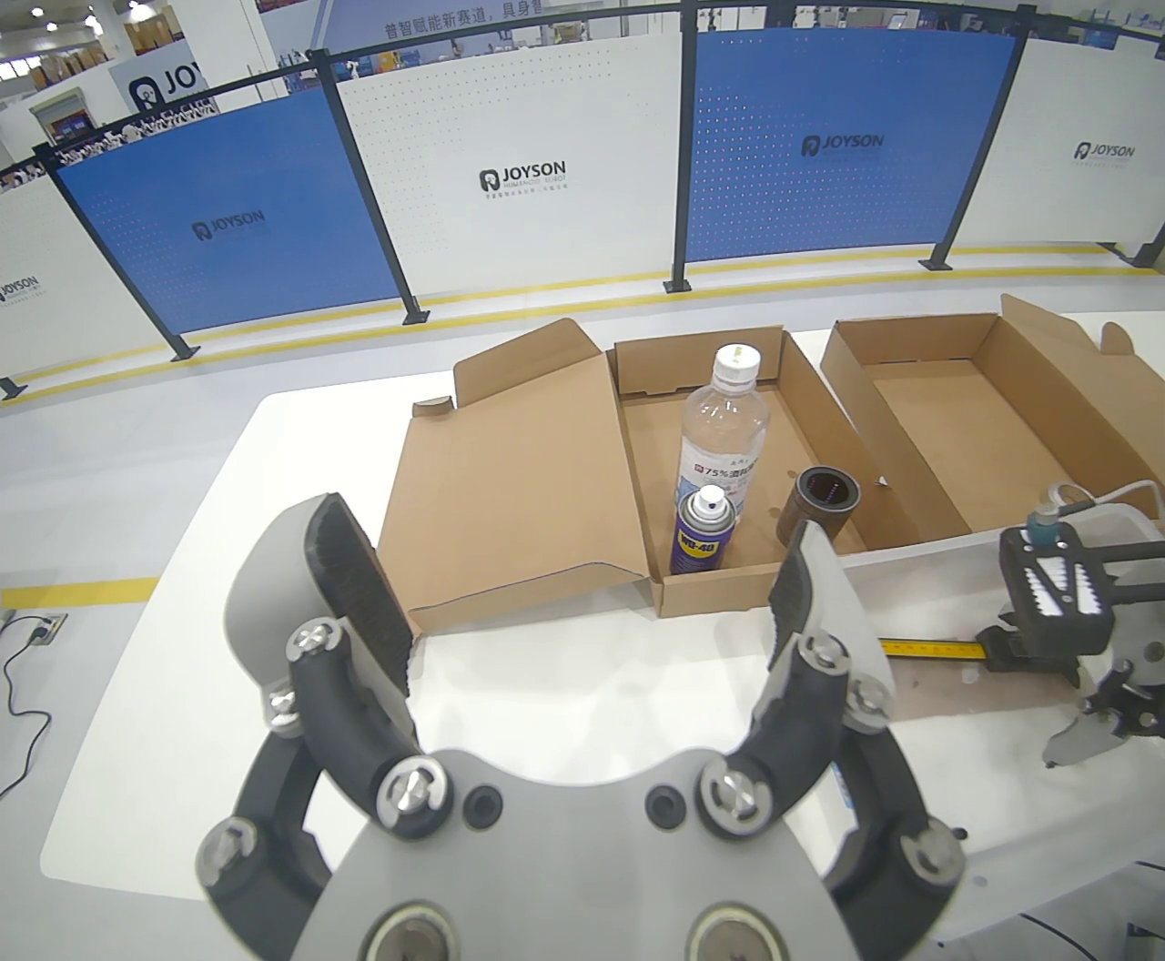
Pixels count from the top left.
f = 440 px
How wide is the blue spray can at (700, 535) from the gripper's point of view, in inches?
roughly 1.7 inches
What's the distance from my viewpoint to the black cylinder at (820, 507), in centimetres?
roughly 34.8 centimetres
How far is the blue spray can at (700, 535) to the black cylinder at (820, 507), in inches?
roughly 4.3 inches
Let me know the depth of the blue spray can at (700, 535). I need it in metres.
roughly 0.323 metres
